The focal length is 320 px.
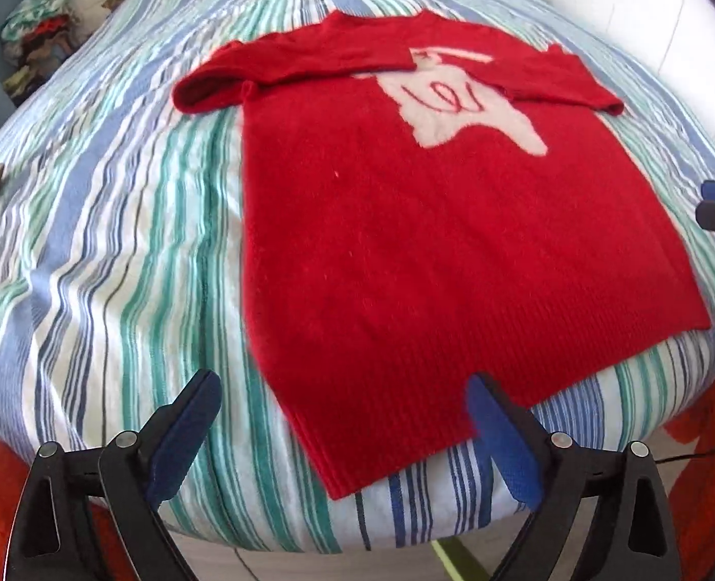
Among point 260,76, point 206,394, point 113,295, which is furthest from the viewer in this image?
point 260,76

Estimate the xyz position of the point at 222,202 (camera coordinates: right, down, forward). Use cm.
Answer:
(-8.3, -5.5, 17.8)

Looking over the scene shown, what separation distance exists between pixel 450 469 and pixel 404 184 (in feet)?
0.494

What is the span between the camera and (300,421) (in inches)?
4.68

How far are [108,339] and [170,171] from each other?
0.132 m

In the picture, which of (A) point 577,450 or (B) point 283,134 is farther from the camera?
(B) point 283,134

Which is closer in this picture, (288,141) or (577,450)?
(577,450)

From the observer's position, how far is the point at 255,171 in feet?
0.580

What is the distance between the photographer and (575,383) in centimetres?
12.4

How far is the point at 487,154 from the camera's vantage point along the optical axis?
7.47 inches

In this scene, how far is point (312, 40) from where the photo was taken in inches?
11.32

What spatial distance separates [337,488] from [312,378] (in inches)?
1.87

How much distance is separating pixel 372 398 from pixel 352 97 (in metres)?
0.220

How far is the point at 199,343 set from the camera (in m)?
0.136

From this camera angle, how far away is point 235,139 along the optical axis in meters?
0.202

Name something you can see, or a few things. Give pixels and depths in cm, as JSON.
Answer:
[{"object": "striped bed", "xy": [106, 232], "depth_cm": 17.2}, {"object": "red sweater", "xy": [423, 232], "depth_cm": 16.0}]

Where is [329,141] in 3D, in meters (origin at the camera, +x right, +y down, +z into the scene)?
(-0.018, -0.098, 0.192)

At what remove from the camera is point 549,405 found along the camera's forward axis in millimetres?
121
